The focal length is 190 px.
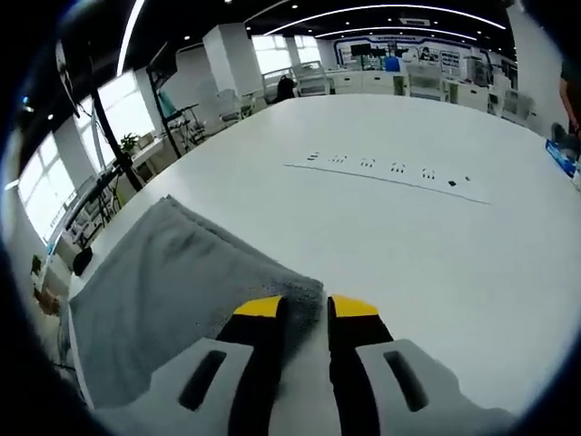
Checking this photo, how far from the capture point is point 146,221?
268 millimetres

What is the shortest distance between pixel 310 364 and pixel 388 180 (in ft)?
0.665

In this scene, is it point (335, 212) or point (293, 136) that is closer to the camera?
point (335, 212)

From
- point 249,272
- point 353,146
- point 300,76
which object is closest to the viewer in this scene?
point 249,272

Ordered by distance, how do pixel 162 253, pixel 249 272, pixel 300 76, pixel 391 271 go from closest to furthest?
pixel 391 271, pixel 249 272, pixel 162 253, pixel 300 76

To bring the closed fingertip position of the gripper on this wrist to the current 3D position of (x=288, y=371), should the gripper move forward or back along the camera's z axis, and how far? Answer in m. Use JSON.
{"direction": "back", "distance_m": 0.038}

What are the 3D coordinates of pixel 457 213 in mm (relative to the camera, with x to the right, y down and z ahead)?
(159, 3, 147)

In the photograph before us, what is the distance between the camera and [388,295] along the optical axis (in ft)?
0.379

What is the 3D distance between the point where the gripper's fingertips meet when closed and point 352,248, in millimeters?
48

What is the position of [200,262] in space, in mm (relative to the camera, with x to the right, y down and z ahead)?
(-100, 52, 169)

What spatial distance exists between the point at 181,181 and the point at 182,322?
334 mm

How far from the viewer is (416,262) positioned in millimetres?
127

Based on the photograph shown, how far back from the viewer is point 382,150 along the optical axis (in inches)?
10.42

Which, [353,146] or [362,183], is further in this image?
[353,146]

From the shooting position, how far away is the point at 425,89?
153.0 cm

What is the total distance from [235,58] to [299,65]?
2.000 meters

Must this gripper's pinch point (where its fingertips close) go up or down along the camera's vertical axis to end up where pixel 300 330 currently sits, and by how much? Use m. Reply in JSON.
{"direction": "down", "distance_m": 0.024}

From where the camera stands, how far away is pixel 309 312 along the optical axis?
0.117m

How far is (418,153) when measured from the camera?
241 mm

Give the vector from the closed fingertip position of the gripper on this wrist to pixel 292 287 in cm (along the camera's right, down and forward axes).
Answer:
(-1.7, -0.1, 0.2)

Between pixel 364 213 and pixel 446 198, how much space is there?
9.9 centimetres

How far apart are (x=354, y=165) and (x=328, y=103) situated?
475 mm

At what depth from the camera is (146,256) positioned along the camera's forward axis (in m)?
0.197

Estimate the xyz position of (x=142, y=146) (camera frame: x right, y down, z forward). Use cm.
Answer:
(-220.2, -89.8, 187.8)

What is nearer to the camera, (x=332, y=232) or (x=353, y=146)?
(x=332, y=232)

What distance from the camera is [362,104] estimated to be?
19.83 inches

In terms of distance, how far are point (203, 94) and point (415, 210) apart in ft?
16.933
